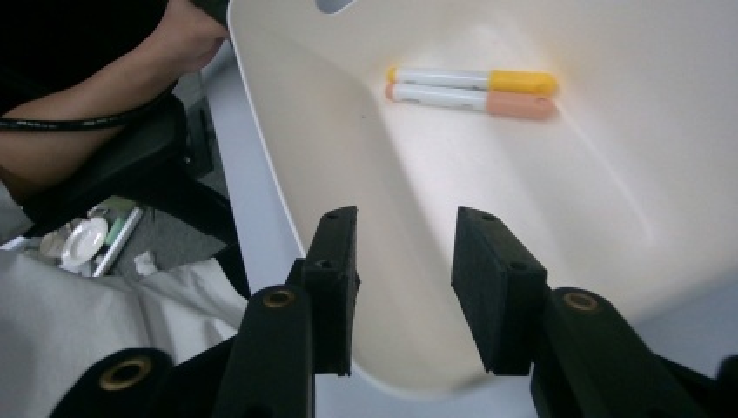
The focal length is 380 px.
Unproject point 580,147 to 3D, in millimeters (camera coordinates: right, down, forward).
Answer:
(147, -43, 261)

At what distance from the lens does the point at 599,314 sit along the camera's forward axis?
64mm

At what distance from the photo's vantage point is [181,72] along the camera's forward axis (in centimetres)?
40.3

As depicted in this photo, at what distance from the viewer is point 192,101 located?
1552 millimetres

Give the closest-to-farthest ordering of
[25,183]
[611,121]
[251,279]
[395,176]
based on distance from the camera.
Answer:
[611,121] < [395,176] < [251,279] < [25,183]

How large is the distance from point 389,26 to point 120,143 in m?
0.32

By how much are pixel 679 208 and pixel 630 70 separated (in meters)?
0.09

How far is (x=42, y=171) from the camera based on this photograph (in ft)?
1.35

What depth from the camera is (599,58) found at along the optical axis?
9.72 inches

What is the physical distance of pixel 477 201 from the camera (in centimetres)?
27.9

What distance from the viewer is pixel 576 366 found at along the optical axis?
55mm

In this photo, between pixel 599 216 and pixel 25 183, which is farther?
pixel 25 183

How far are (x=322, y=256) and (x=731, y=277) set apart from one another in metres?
0.26

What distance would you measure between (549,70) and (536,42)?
2.6cm

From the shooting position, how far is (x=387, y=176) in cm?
30.4

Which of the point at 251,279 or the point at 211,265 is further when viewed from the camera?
the point at 211,265

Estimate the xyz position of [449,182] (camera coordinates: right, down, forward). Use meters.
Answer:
(0.063, -0.021, 0.292)

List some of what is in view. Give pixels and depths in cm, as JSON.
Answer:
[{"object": "orange-capped marker", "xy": [474, 98], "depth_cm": 28.7}]
